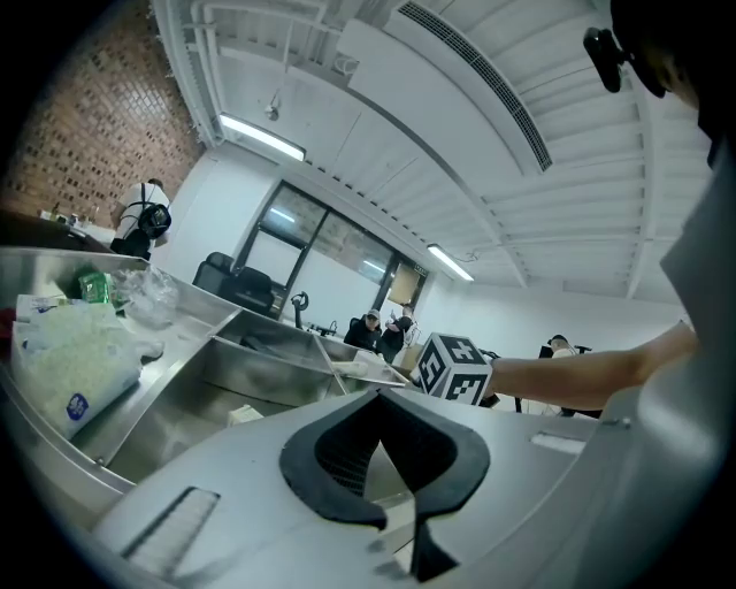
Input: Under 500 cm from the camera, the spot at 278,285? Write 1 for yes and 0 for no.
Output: 1
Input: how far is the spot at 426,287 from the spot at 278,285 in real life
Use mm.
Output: roughly 2811 mm
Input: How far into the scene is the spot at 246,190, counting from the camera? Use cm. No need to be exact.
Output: roughly 196 cm
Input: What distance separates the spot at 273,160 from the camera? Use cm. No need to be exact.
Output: roughly 199 cm
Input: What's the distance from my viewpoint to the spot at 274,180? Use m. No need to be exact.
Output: roughly 2.10 m
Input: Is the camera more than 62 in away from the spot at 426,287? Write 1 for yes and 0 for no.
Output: 1
